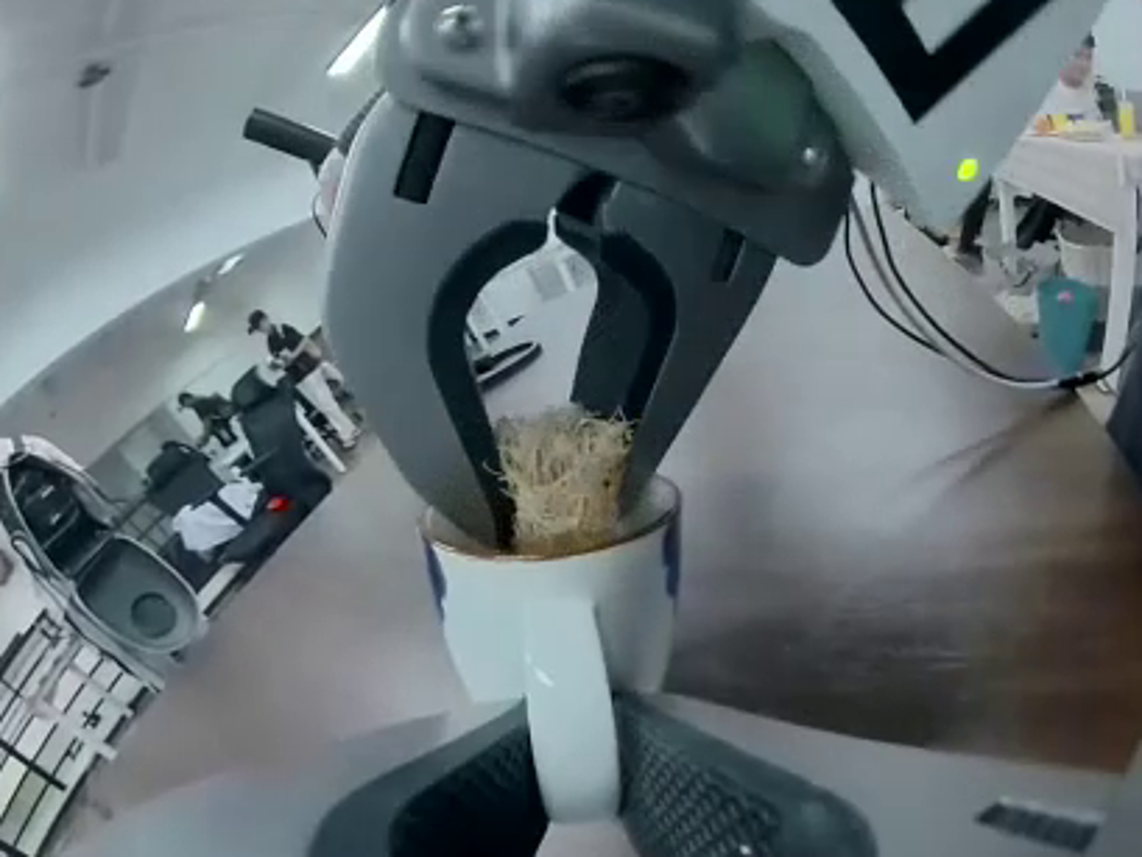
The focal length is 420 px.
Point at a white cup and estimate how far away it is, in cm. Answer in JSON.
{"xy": [562, 629], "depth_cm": 8.9}
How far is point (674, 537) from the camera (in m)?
0.109
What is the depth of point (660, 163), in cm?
8.3
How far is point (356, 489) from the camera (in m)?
0.565
